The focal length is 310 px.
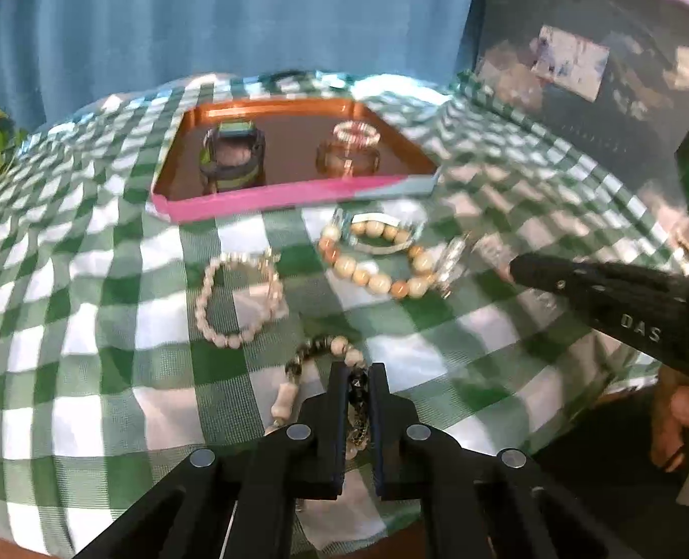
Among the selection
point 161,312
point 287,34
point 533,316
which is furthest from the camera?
point 287,34

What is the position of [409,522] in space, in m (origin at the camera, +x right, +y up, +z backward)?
(0.026, -0.101, -0.098)

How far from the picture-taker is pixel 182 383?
12.7 cm

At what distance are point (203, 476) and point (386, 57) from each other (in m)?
0.662

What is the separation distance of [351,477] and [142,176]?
0.296m

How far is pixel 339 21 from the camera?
0.418 meters

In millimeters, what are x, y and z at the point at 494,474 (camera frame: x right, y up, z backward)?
(37, -48, -59)

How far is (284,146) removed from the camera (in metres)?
0.304

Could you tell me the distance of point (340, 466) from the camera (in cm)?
6.5

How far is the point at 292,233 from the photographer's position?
0.674 feet

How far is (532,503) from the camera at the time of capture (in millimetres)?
43

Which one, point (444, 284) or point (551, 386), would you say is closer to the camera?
point (551, 386)

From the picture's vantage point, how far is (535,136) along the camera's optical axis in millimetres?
459

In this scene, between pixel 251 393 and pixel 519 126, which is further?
pixel 519 126

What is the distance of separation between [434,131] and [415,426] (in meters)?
0.391

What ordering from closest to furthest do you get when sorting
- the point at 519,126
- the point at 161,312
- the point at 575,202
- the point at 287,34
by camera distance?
the point at 161,312 < the point at 575,202 < the point at 287,34 < the point at 519,126

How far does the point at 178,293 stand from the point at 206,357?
0.151 feet

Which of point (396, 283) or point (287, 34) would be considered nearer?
point (396, 283)

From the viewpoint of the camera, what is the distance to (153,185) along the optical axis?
0.205 metres

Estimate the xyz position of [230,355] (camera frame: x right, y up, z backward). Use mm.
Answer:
(-56, -37, -142)

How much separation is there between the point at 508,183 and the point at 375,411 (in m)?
0.318

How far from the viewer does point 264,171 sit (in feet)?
0.860

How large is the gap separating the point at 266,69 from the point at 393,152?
34.6 cm
